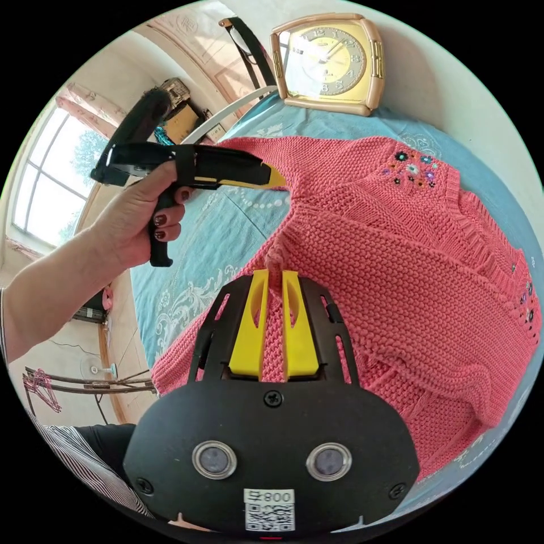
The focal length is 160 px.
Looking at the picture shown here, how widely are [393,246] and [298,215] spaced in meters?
0.108

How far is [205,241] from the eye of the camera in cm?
27.3

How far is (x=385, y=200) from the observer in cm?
15.6

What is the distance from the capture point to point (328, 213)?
16.2 cm

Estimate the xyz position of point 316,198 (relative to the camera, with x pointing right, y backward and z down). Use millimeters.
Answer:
(53, -180, -97)

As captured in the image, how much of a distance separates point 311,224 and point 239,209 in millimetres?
155

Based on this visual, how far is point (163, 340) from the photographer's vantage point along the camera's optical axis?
0.251 m

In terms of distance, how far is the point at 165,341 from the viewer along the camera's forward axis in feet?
0.813

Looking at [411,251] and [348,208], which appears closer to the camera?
[411,251]

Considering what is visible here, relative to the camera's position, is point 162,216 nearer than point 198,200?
Yes

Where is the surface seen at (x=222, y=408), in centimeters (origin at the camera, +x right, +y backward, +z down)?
(-1.7, -4.0, 4.4)

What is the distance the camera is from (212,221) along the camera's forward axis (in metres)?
0.283

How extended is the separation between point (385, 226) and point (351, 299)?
96 mm

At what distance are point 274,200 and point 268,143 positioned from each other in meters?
0.156

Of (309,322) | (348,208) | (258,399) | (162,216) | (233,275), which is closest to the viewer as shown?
(258,399)

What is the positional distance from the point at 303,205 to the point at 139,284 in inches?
17.67

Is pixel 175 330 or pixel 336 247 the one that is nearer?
pixel 336 247

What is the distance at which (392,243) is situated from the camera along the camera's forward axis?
0.129 meters

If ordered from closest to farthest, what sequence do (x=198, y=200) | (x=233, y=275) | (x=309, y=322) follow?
(x=309, y=322), (x=233, y=275), (x=198, y=200)

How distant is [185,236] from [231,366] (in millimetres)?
329

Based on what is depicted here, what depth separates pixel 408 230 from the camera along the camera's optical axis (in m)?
0.135

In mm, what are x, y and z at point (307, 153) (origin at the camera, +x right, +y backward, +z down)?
(59, -225, -214)

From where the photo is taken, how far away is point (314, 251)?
0.153 metres
